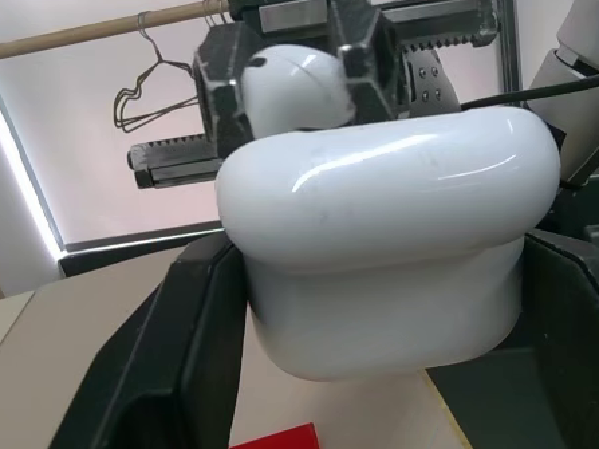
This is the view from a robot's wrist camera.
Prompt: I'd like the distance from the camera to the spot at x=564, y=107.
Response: 31.0 centimeters

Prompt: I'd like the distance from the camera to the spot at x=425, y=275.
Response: 8.7 centimeters

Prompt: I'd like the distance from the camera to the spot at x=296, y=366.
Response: 9.7 centimeters

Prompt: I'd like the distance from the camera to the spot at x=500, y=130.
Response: 7.5 centimeters

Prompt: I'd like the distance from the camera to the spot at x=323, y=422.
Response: 34.4 centimeters

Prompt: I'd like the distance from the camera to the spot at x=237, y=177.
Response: 7.9 centimeters

